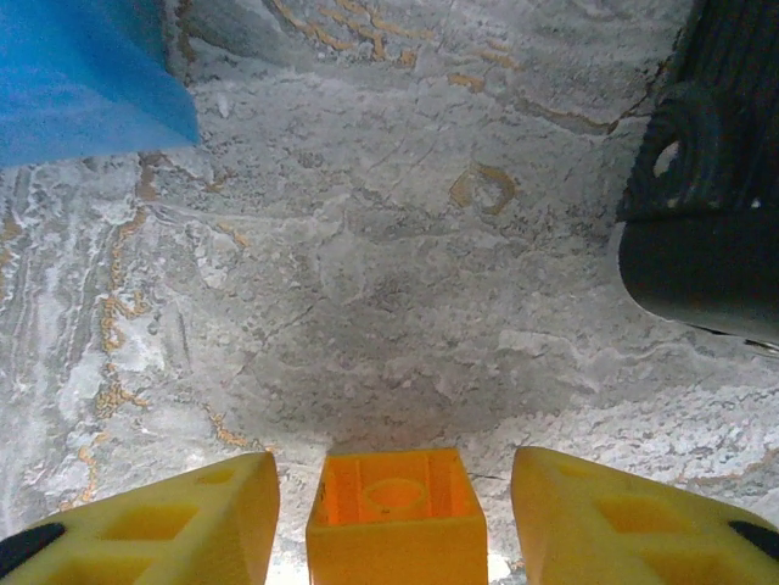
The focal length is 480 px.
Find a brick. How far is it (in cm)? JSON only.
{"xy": [394, 536], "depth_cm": 8.1}
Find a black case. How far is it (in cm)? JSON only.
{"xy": [700, 183], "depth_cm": 6.6}
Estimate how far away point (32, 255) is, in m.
0.11
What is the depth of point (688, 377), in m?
0.11
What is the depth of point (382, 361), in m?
0.11
